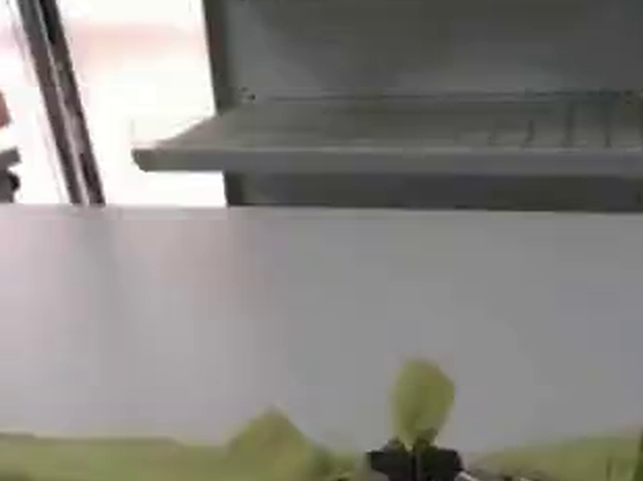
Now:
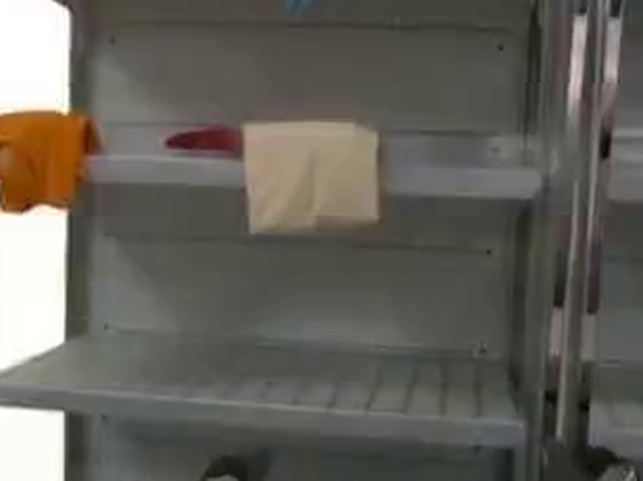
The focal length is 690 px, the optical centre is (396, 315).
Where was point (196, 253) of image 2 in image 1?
[333, 7]
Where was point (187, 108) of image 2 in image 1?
out of view
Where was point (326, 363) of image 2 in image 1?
[478, 112]
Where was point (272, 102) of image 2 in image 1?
out of view
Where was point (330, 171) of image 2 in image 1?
out of view
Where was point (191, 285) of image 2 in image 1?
[332, 43]
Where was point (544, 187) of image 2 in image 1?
out of view
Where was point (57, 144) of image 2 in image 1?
out of view
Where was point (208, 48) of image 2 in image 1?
out of view
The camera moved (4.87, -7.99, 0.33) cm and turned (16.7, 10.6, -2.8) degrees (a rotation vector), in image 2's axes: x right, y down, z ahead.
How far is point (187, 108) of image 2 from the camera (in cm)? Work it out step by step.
In image 1: out of view, so can't triangulate
Depth ≈ 137.5 cm
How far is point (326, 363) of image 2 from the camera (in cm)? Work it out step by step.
In image 1: (478, 112)
Lens distortion: small
Corrected for the turn = (478, 112) rotated by (-16.7, -10.6, 2.8) degrees = (353, 321)
Shift in y = 321 - 363 = -42 px
Pixels from centre = 321 - 315 = 6 px
Depth = (focal length · move down - pixels from centre · move ahead) / shift = (690 · (-7.99) - 6 · 0.33) / (-42) = (-5513.1 - 1.98) / (-42) = -5515.08 / (-42) = 131.3 cm
